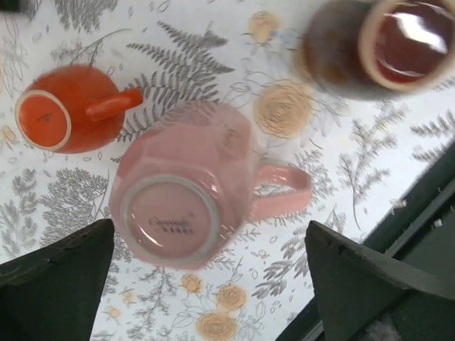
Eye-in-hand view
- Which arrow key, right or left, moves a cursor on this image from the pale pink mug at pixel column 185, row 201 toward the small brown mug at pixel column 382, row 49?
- Right.
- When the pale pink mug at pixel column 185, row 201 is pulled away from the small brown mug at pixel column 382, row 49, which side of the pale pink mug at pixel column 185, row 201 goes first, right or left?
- Left.
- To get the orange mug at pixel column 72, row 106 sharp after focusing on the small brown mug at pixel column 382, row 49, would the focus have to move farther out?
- Yes.
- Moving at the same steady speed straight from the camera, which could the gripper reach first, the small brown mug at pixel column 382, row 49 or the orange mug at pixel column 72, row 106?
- The small brown mug.
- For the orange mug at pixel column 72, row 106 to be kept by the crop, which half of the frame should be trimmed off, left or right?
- Right.
